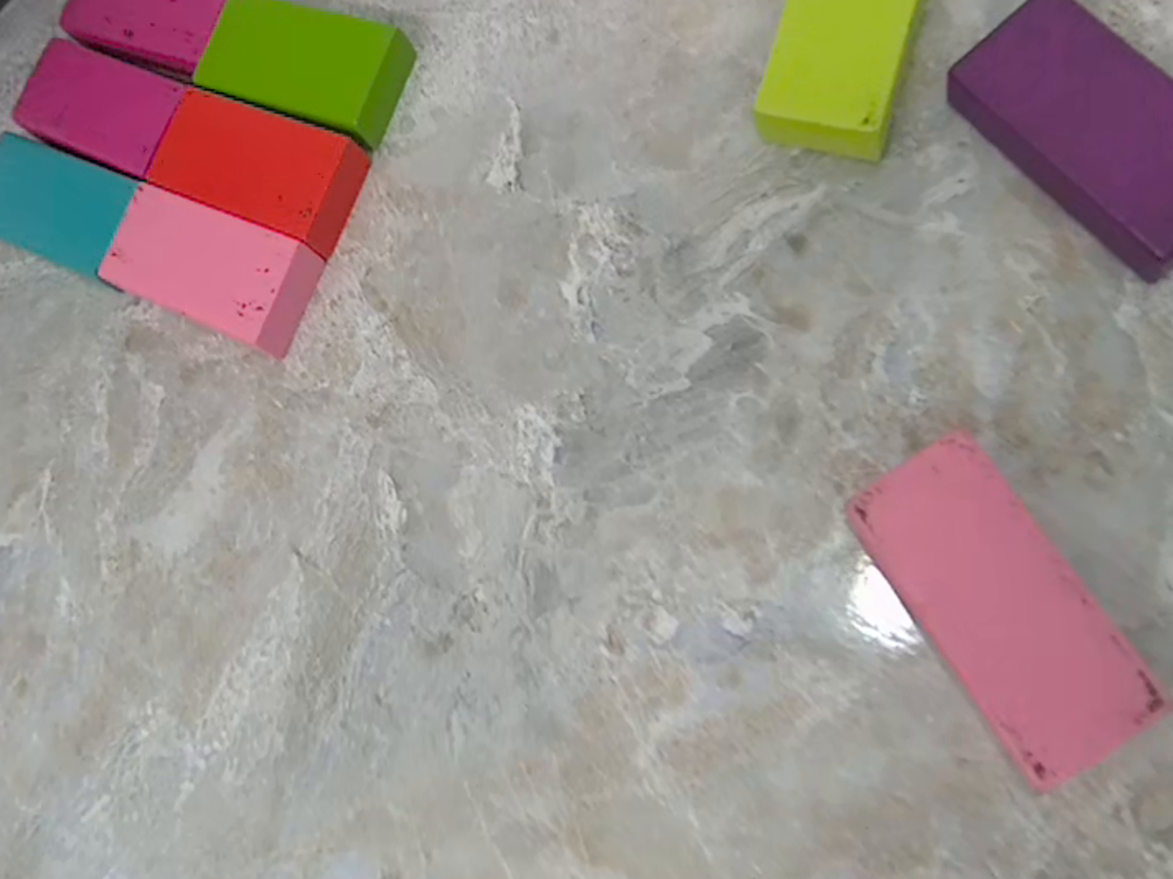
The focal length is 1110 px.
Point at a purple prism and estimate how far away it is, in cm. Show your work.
Location: (1068, 98)
Opposite edges: (1049, 193), (1158, 70)
Apparent span = sqrt((1158 - 1049)^2 + (193 - 70)^2) = 164 px
Real span: about 3.3 cm
Depth = focal length * real span / apparent span = 1110 * 3.3 / 164 = 22.3 cm
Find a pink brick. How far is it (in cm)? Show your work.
Location: (1012, 620)
Opposite edges: (942, 655), (1069, 564)
Apparent span = sqrt((1069 - 942)^2 + (655 - 564)^2) = 156 px
Real span: about 2.9 cm
Depth = focal length * real span / apparent span = 1110 * 2.9 / 156 = 20.6 cm
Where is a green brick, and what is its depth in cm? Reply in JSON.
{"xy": [847, 28], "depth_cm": 26.0}
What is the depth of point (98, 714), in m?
0.293
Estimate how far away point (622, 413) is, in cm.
26.8
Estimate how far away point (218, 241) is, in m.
0.306
